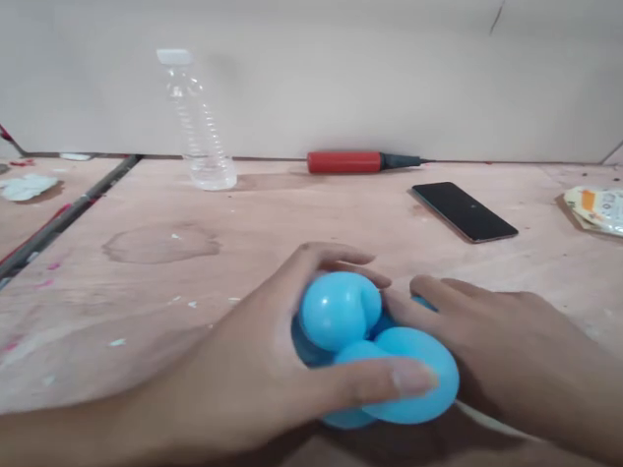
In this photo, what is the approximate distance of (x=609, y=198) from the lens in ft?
1.444

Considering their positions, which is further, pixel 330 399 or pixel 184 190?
pixel 184 190

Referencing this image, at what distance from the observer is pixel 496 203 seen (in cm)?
46.2

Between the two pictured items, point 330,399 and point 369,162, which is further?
point 369,162

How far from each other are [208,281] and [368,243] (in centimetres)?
18.3

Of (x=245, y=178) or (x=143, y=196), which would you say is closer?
(x=143, y=196)

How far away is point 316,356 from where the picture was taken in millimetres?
168

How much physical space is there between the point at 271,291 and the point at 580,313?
316 millimetres

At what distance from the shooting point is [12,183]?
48.3 centimetres

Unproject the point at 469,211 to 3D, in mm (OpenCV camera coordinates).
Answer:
(226, -42, 430)

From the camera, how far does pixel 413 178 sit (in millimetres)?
515

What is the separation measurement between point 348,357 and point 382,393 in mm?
40

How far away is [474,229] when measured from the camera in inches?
15.82

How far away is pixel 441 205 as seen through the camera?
44.5cm

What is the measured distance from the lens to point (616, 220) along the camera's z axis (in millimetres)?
424

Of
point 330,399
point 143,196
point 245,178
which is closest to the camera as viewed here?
point 330,399

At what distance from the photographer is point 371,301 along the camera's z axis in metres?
0.183

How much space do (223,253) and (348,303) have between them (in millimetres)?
232

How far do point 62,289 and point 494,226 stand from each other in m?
0.492

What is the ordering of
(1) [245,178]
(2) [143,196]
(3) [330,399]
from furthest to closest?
(1) [245,178]
(2) [143,196]
(3) [330,399]

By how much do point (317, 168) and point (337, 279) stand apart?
0.380 m

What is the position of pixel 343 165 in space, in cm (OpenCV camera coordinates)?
(5.4, -15.2, 51.8)

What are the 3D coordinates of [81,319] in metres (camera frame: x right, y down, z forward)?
(-0.196, 0.096, 0.305)
